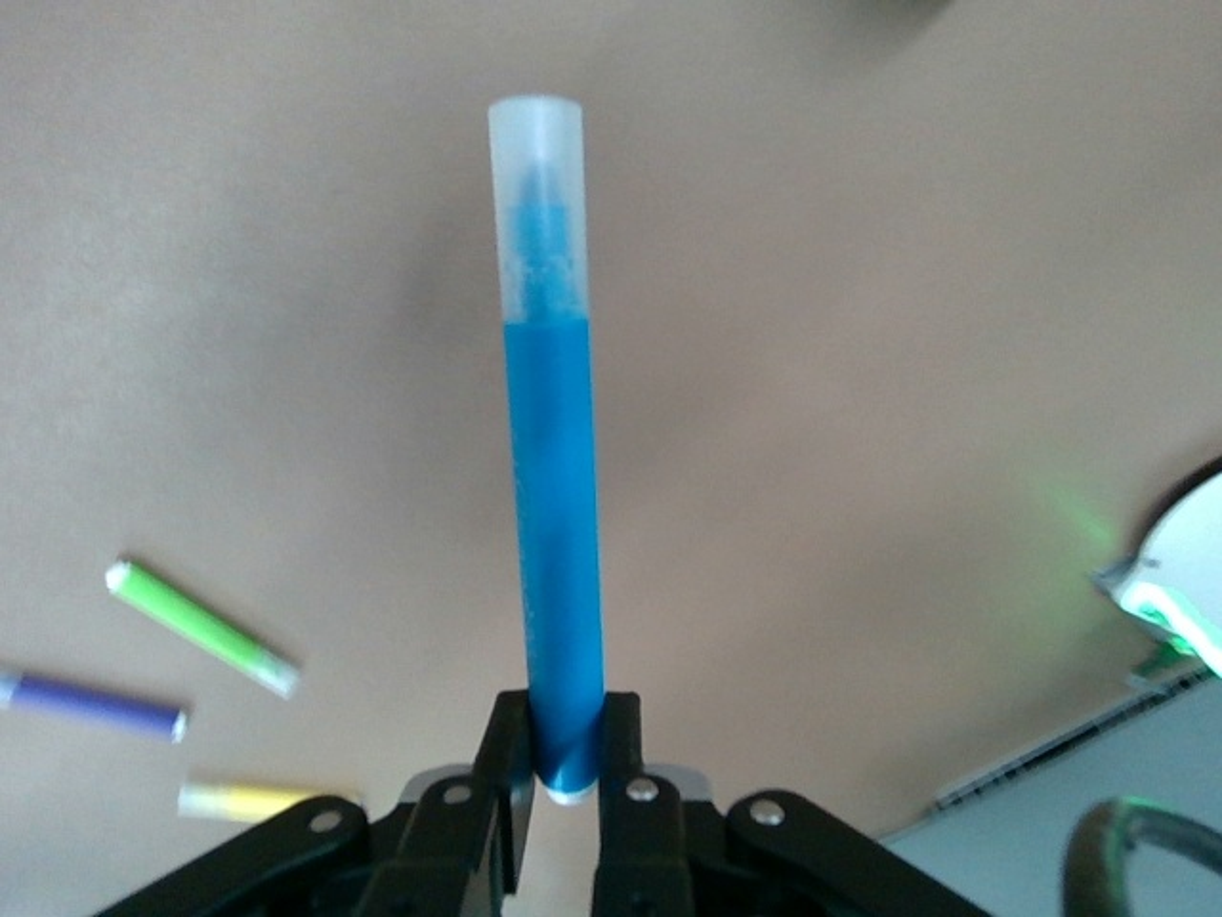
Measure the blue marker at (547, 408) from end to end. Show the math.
True size ≈ 12.9 cm
Edge pixels: (534, 98), (564, 802)
Size in the image = √((564 - 534)² + (802 - 98)²) = 705 px
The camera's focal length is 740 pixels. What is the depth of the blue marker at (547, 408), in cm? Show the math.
Depth = focal length · true size / size in the image = 740 · 12.9 / 705 = 13.5 cm
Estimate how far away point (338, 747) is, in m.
0.545
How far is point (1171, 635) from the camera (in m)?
0.553
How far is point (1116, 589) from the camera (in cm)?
52.5
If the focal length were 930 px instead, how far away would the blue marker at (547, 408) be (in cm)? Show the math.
Depth = focal length · true size / size in the image = 930 · 12.9 / 705 = 17.0 cm
